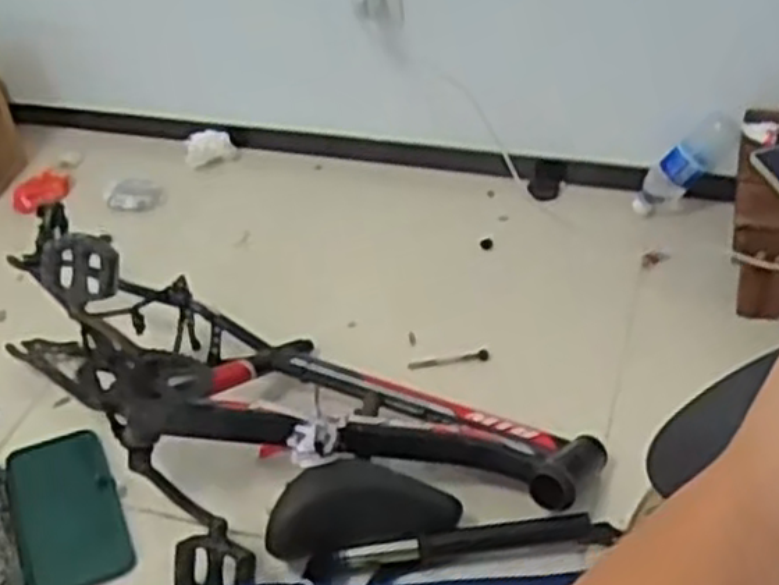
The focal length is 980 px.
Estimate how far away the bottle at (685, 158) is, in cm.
160.9
